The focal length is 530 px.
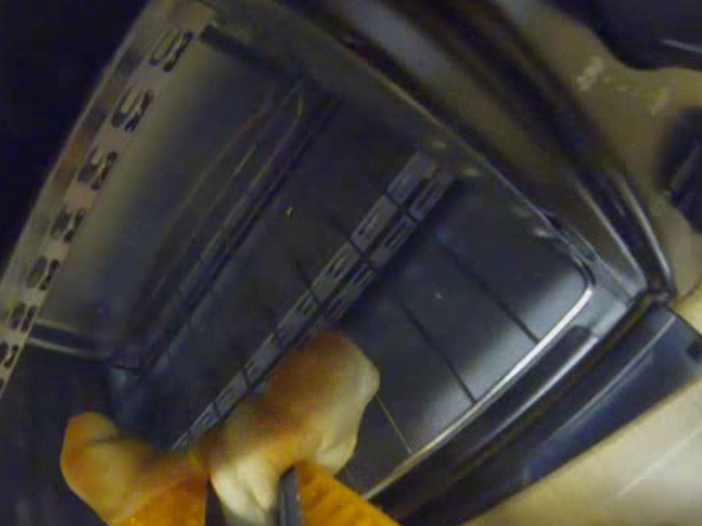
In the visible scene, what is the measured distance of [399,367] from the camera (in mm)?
183

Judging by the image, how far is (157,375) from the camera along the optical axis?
283 mm

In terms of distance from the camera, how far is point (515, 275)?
0.165 m

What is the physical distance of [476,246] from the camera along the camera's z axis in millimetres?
180

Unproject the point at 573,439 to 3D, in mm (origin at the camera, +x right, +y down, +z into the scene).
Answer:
(74, 62, 146)

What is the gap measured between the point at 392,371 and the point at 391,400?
1.2cm

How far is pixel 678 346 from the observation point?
131 mm

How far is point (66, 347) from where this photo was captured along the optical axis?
302 mm

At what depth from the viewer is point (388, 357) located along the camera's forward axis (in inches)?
7.41

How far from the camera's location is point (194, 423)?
237 millimetres

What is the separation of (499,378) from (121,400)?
23.6cm

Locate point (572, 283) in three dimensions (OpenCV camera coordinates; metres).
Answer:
(0.068, 0.007, 0.148)

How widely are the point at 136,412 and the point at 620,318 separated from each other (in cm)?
26.0

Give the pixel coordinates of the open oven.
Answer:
(239, 212)

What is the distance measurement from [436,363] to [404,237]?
0.059 meters
